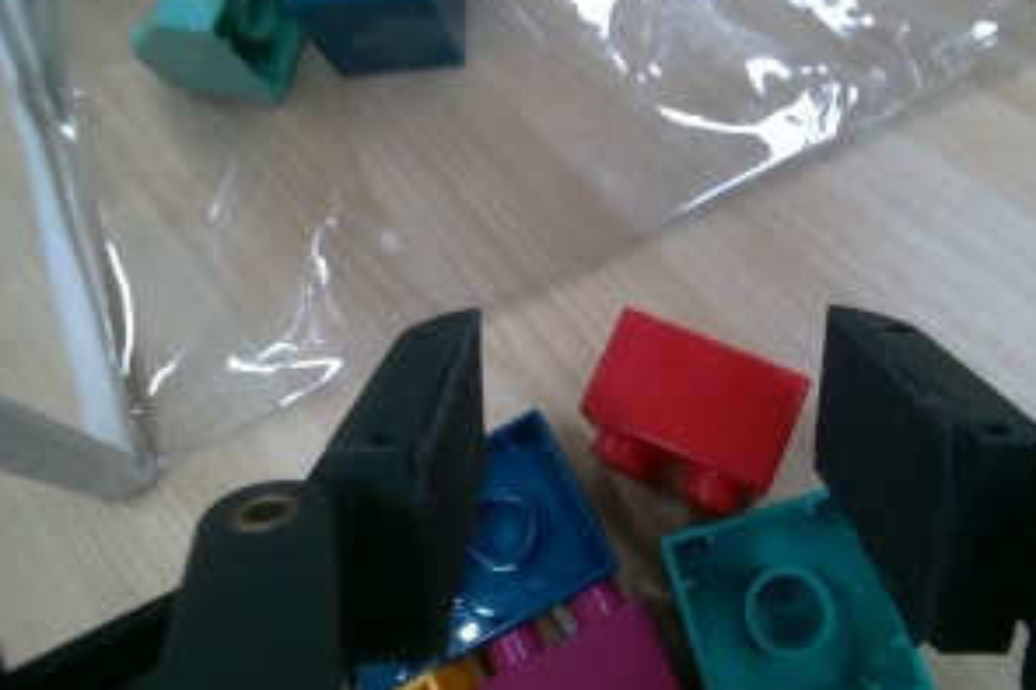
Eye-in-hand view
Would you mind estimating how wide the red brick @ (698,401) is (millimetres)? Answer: 31 millimetres.
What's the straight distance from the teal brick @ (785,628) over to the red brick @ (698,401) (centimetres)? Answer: 3.9 centimetres.
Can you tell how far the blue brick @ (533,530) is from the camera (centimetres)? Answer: 13.3 centimetres.
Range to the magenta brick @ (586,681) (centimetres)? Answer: 12.0 centimetres.
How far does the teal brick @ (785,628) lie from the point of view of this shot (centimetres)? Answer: 12.0 centimetres.
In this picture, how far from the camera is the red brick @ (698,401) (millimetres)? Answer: 118 millimetres.
